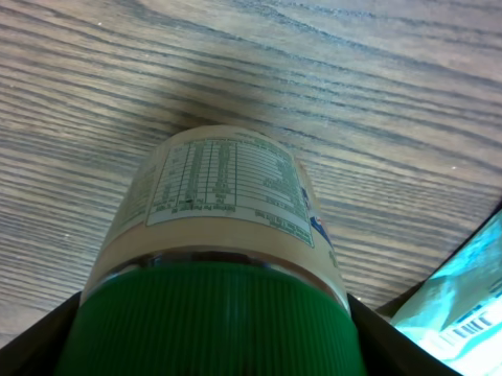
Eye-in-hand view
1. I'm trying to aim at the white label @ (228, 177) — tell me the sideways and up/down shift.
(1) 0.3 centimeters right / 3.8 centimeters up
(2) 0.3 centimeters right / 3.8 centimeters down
(1)
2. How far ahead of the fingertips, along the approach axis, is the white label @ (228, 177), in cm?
0.7 centimeters.
